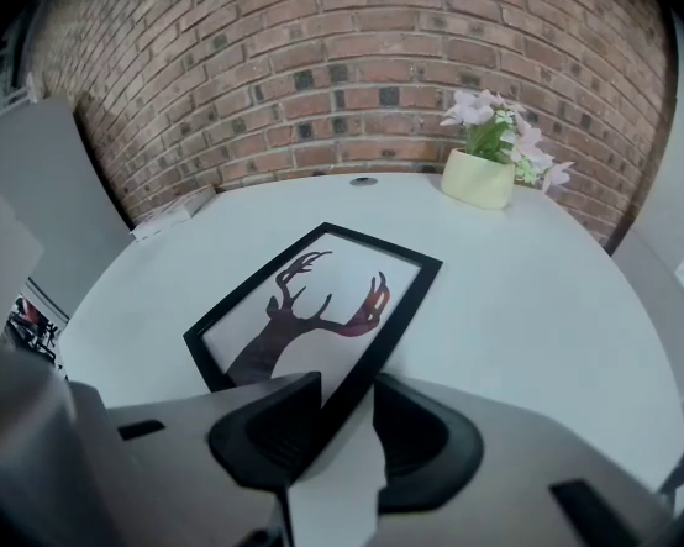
Can you tell if the spot at <212, 204> is more than 33 centimetres away from the camera? Reply YES or NO.
YES

Quick one: depth of the spot at <354, 363>? (Unit: cm)
~13.0 centimetres

What distance is the spot at <467, 352> from the camera at? (Unit: cm)
~12.2 centimetres

